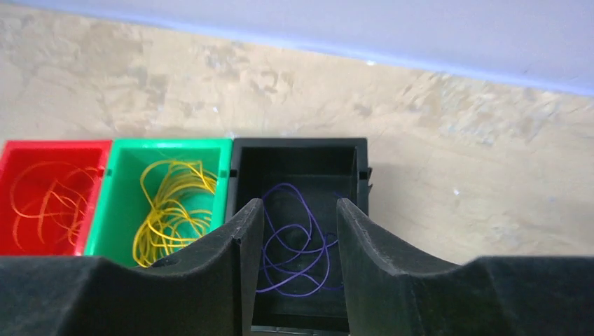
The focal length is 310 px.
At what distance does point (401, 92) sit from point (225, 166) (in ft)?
0.744

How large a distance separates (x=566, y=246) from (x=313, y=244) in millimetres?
244

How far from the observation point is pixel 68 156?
30.8 centimetres

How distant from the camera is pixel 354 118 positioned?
359 millimetres

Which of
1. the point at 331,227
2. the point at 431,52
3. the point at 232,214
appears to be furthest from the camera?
the point at 431,52

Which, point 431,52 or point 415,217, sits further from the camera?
point 431,52

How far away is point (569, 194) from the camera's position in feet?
1.000

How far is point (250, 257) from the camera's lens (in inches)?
4.25

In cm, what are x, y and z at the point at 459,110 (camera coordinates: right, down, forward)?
(18.0, -7.2, 34.7)

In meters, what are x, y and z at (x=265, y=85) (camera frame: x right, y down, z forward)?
(-0.047, -0.111, 0.387)

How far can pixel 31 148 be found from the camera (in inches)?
11.85

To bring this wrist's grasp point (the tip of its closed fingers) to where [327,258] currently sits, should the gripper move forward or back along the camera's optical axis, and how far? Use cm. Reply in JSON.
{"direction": "forward", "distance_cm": 15.1}

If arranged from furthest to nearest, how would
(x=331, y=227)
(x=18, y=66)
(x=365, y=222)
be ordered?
(x=18, y=66) → (x=331, y=227) → (x=365, y=222)

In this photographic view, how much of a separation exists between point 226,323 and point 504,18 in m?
0.356

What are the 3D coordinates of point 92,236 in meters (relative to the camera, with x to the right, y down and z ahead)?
(-0.183, 0.055, 0.262)

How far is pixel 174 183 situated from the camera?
0.336 m

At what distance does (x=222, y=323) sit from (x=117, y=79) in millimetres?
453

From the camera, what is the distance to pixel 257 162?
11.90 inches

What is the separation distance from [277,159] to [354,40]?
7.54 inches

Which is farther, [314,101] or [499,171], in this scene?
[314,101]

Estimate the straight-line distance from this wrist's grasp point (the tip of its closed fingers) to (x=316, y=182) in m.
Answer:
0.184

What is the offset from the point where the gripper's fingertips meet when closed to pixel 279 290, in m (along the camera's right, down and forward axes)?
(-0.021, 0.098, 0.141)

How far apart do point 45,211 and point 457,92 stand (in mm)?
481

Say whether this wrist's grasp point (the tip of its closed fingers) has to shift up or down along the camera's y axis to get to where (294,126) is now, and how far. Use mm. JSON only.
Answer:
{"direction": "up", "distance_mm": 71}

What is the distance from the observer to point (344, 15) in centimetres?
34.2

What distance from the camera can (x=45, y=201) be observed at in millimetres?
323

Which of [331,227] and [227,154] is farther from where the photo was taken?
[331,227]
